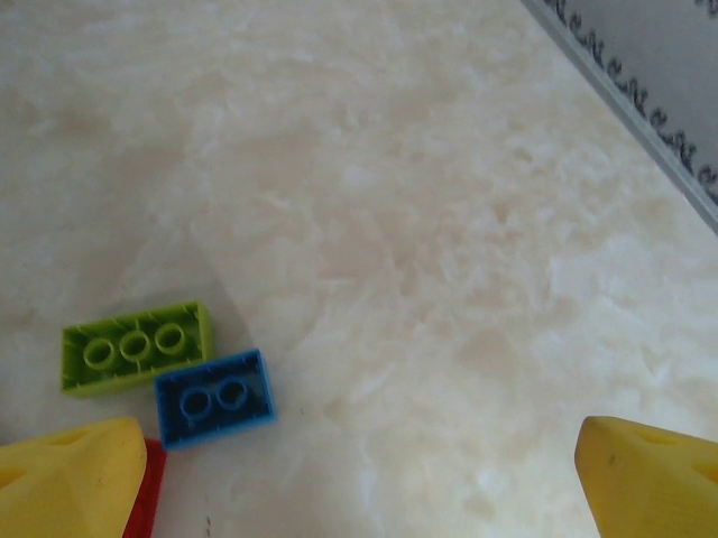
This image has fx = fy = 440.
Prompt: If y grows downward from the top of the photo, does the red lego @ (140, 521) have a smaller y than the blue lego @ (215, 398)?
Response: No

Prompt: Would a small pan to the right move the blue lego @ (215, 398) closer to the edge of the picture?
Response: Yes

